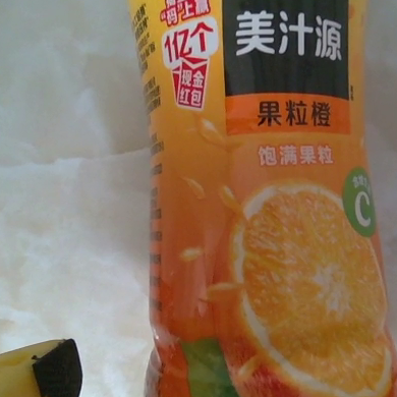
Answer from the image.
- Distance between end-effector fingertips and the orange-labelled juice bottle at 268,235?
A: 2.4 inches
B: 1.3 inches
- B
